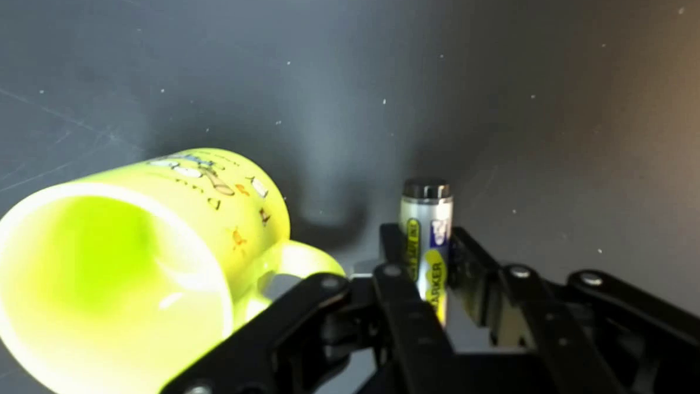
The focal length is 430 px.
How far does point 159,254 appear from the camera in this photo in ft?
0.77

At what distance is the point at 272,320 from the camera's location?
10.3 centimetres

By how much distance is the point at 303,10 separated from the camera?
0.20 meters

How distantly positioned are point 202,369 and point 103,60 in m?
0.19

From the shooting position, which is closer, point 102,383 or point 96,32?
point 102,383

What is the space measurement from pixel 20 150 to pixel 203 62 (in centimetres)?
11.4

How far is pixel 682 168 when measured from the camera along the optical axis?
208 millimetres

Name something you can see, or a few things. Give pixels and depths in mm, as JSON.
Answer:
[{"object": "marker", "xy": [432, 226], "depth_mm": 161}]

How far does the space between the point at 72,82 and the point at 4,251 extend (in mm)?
116

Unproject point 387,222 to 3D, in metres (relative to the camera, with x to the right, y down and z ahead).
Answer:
(0.020, 0.014, 0.227)

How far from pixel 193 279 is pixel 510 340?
0.18 meters

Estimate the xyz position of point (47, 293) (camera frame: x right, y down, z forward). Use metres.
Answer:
(-0.113, 0.036, 0.160)

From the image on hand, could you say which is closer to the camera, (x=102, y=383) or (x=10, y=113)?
(x=102, y=383)

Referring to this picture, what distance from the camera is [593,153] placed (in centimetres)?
20.9

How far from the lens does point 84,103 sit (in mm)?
224

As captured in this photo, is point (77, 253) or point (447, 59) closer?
point (77, 253)

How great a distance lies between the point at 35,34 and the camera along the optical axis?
0.22 metres

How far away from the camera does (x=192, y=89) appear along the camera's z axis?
217 millimetres
